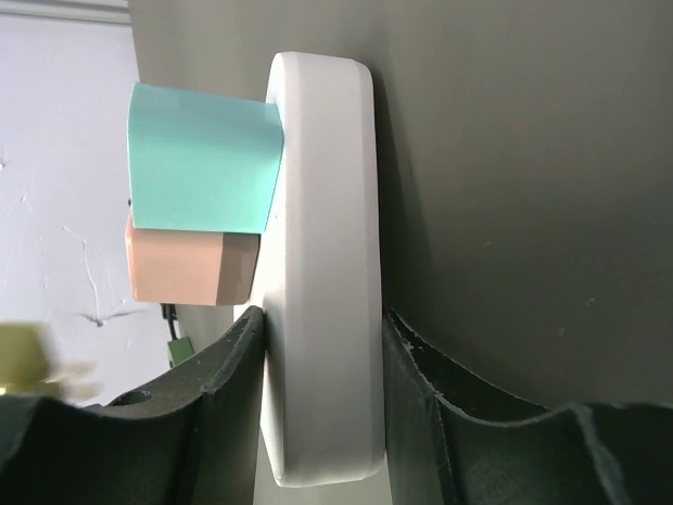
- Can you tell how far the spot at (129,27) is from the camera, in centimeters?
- It's roughly 64.5 centimetres from the lens.
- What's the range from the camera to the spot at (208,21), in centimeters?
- Depth: 29.6 centimetres.
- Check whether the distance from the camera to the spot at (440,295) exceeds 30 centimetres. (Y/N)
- N
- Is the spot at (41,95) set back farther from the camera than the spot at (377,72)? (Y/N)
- Y
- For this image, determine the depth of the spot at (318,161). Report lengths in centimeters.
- The camera is 12.9 centimetres from the spot at (318,161).
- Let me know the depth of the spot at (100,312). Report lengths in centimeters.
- It's about 68.5 centimetres away.
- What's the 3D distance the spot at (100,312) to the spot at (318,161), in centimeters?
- My estimate is 68.4 centimetres.
